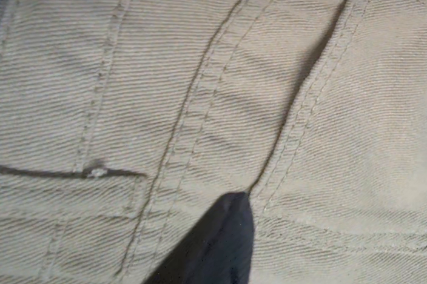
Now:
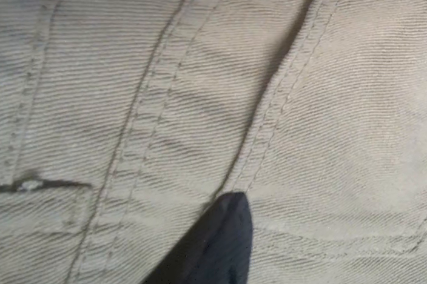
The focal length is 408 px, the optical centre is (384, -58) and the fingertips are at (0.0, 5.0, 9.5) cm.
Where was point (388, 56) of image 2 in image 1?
[405, 63]
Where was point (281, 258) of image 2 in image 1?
[307, 249]
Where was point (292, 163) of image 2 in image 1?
[319, 160]
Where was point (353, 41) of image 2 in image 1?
[375, 49]
